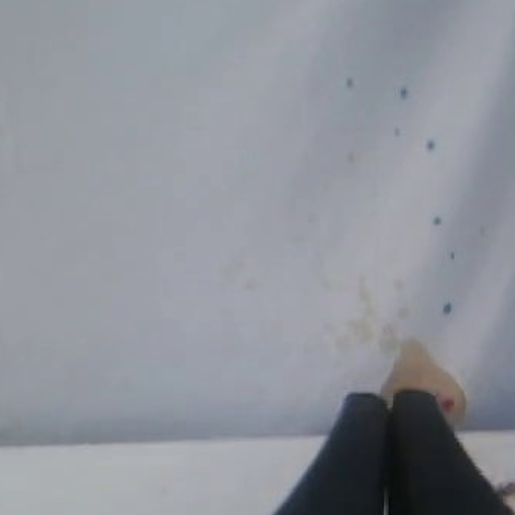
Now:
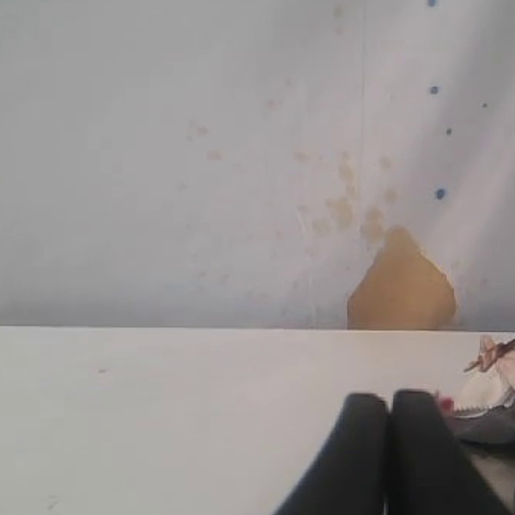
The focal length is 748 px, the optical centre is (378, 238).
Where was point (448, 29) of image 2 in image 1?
[446, 173]
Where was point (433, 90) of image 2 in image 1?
[436, 221]
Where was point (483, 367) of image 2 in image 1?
hidden
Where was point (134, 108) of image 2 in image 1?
[179, 251]
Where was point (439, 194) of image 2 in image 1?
[446, 308]
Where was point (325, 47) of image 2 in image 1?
[340, 192]
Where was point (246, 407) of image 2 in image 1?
out of view
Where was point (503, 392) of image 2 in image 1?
out of view
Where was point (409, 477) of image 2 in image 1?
on the gripper
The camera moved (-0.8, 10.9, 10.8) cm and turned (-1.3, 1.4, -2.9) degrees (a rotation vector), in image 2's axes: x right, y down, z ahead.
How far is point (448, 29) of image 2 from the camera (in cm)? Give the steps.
Same point in image 1: (446, 173)
Lens distortion: small
Corrected for the turn = (446, 173) rotated by (1.3, -1.4, 2.9) degrees = (431, 159)
Parallax in y = 159 - 29 = 130 px
Pixels from centre = 159 - 238 = -79 px
Depth = (focal length × move down - pixels from centre × move ahead) / parallax = (748 × 10.9 - (-79) × 10.8) / 130 = (8153.2 - (-853.2)) / 130 = 9006.4 / 130 = 69.3 cm
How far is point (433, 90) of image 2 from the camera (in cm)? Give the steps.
Same point in image 1: (436, 221)
Lens distortion: small
Corrected for the turn = (436, 221) rotated by (1.3, -1.4, 2.9) degrees = (419, 207)
Parallax in y = 207 - 90 = 117 px
Pixels from centre = 207 - 238 = -31 px
Depth = (focal length × move down - pixels from centre × move ahead) / parallax = (748 × 10.9 - (-31) × 10.8) / 117 = (8153.2 - (-334.8)) / 117 = 8488 / 117 = 72.5 cm
